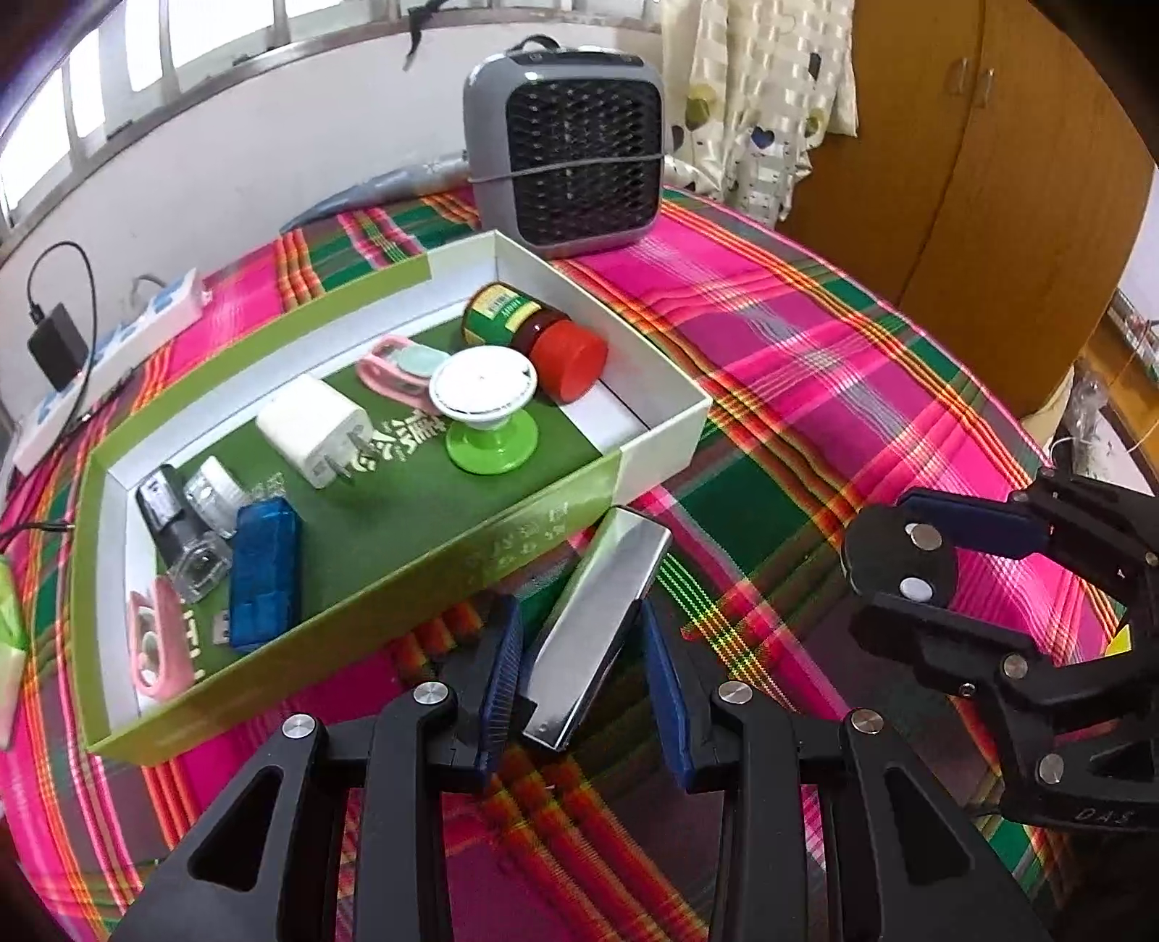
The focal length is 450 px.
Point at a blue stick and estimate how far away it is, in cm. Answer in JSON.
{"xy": [265, 572], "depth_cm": 11.3}
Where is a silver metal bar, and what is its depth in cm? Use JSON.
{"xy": [597, 622], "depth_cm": 11.9}
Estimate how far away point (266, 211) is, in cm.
35.4
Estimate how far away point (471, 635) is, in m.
0.124
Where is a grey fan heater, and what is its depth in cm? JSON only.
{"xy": [569, 146], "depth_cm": 17.8}
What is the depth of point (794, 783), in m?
0.052
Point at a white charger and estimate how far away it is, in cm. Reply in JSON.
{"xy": [312, 428], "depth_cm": 13.8}
